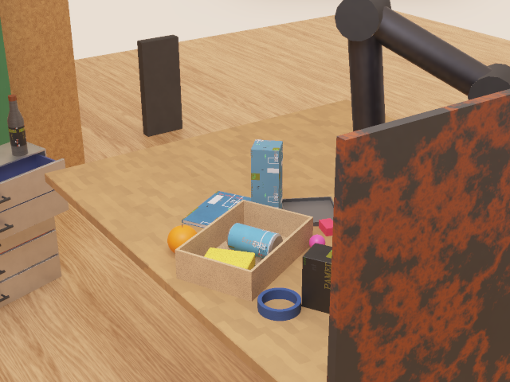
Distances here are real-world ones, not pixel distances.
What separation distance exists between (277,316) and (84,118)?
3655 millimetres

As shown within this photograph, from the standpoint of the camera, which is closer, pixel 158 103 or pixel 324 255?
pixel 324 255

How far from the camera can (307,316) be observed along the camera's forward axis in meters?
1.711

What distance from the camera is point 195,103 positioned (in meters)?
5.359

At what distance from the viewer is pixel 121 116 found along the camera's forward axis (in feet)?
16.827

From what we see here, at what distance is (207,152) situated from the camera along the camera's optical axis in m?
2.539

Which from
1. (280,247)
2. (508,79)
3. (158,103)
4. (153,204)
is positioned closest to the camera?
(508,79)

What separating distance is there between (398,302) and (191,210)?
3.018 ft

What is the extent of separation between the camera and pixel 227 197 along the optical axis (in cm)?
221.6

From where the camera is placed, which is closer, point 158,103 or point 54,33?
point 54,33

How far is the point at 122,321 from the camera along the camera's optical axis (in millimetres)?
3061

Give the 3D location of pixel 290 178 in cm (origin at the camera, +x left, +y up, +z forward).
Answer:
(-10.4, 3.6, 235.3)

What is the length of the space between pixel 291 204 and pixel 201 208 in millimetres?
245

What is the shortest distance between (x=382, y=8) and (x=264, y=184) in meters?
0.580

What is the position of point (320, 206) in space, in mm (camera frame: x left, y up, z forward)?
(-178, -42, 2180)

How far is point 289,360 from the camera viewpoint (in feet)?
5.160

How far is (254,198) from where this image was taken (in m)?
2.064
